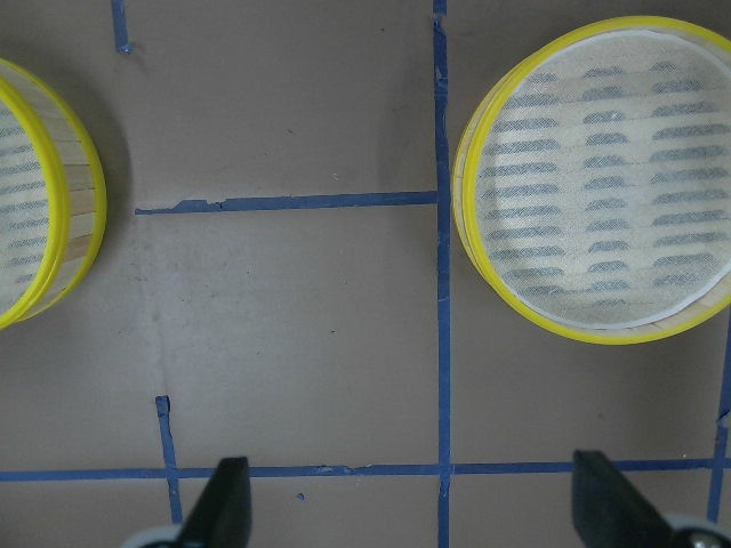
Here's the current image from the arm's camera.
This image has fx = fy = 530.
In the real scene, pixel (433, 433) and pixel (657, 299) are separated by 21 cm, point to point.
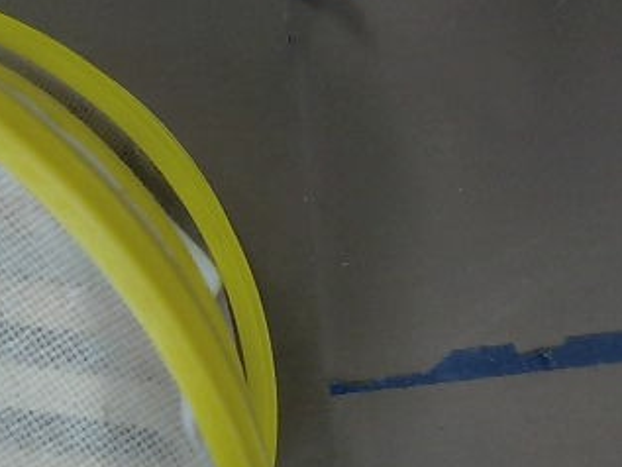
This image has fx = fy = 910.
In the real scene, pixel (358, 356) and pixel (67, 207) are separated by 18 cm, point to point.
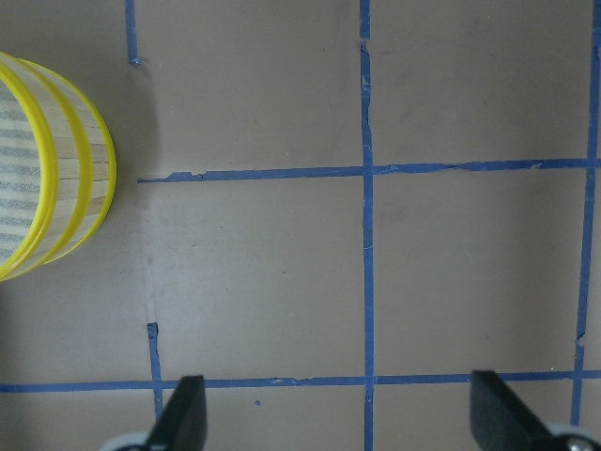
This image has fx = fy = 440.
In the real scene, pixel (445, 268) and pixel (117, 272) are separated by 36 cm, point to point.
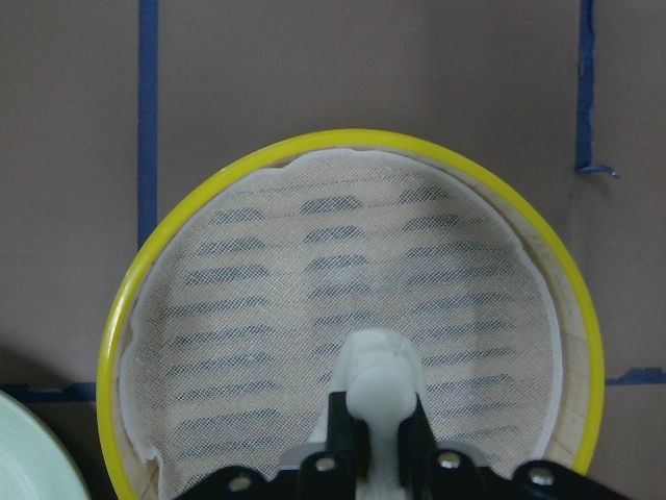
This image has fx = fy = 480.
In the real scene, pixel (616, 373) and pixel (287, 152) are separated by 23 cm, point to point.
